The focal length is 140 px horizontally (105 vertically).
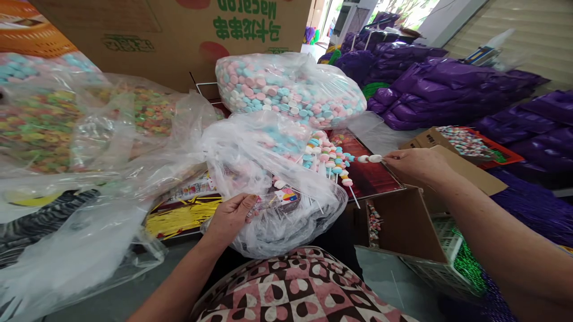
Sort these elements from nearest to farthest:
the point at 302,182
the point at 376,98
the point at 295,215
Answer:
the point at 295,215, the point at 302,182, the point at 376,98

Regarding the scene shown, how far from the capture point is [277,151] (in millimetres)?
367

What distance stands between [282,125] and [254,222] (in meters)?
0.27

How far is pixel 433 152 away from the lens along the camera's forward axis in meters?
0.27

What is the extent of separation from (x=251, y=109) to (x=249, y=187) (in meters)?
0.30

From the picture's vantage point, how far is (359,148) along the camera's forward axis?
1.646ft

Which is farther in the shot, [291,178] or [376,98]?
[376,98]

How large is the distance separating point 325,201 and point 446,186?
212 millimetres

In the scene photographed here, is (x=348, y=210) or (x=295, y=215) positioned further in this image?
(x=348, y=210)

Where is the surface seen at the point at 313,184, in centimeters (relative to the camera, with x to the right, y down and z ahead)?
(7.4, 8.0, 35.6)

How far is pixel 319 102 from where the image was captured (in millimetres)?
415

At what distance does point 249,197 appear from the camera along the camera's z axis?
0.25 meters

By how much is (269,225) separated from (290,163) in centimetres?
17.8

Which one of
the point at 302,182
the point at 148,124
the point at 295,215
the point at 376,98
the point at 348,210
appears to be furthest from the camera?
the point at 376,98

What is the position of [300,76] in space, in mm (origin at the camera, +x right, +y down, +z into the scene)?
(48, -348, 435)

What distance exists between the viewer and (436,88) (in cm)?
124.5

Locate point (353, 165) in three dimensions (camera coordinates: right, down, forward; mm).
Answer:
(216, 18, 439)

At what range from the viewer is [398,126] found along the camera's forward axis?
1601 mm

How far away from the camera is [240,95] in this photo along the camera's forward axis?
39.8 cm

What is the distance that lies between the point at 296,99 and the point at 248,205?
0.37 metres

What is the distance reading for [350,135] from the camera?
1.756 ft

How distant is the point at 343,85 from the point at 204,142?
0.50 m

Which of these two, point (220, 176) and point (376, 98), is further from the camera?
point (376, 98)
